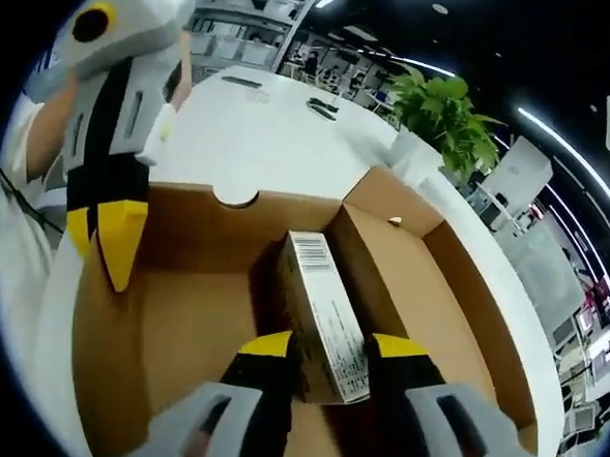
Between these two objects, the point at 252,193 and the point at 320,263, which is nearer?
the point at 320,263

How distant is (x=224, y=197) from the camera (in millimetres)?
244

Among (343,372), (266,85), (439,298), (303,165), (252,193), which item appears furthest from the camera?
(266,85)

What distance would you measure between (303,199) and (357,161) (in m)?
0.398

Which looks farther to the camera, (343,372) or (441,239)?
(441,239)

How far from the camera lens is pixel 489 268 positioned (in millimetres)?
441

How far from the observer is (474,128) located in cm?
37.6

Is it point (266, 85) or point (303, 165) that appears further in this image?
point (266, 85)

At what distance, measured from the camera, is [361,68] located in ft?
14.435

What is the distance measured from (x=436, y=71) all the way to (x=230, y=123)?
17.948 feet

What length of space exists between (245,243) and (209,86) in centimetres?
66.8

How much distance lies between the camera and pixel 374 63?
4.226 metres

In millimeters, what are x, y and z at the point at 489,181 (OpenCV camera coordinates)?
(4348, -1204, 3735)

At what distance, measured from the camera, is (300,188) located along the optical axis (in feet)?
1.039

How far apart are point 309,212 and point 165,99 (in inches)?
4.57

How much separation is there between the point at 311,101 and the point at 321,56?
5.314 meters

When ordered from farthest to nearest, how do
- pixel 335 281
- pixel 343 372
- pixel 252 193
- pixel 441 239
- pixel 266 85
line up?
pixel 266 85 > pixel 252 193 > pixel 441 239 > pixel 335 281 > pixel 343 372

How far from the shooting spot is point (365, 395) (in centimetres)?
8.7

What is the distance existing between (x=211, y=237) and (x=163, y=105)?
9.1 cm

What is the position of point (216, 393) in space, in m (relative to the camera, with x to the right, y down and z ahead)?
(-0.030, 0.053, 0.051)

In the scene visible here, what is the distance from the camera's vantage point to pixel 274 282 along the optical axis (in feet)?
0.552

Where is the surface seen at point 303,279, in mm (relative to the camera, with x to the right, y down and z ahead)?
(-1, 30, 127)

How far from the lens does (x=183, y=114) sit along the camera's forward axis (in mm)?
357
